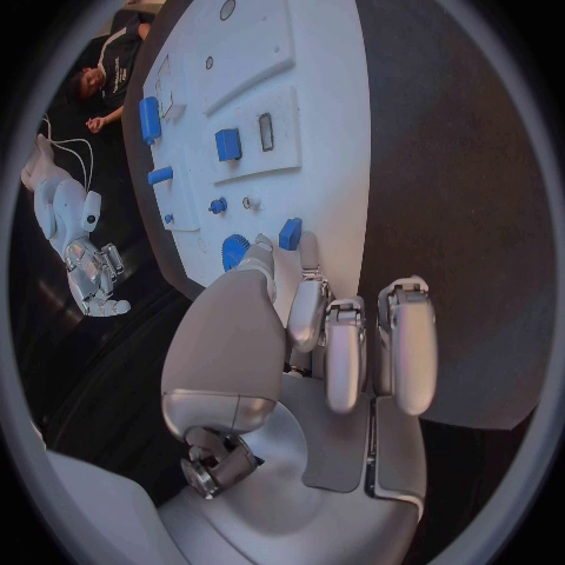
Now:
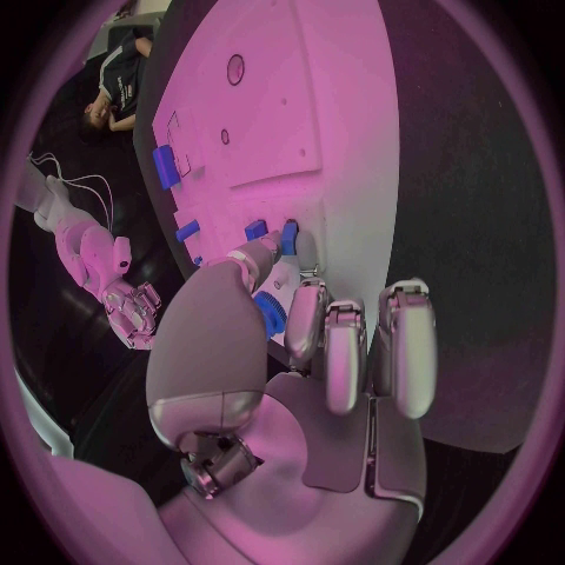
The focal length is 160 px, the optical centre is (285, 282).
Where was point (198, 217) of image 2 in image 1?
[173, 162]
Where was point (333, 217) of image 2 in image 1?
[308, 104]
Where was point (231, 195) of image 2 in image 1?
[207, 123]
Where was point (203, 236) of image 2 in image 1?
[175, 185]
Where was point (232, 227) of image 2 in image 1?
[205, 160]
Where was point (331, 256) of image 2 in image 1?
[308, 150]
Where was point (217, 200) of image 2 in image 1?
[193, 136]
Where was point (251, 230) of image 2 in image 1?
[221, 131]
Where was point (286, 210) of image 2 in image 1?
[260, 107]
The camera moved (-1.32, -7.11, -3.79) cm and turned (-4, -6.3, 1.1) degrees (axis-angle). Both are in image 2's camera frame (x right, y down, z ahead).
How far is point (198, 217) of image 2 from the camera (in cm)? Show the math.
Match in image 1: (173, 162)
Lens distortion: too large to triangulate
Depth ≈ 22.5 cm
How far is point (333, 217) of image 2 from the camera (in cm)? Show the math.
Match in image 1: (308, 104)
Lens distortion: too large to triangulate
Depth ≈ 11.8 cm
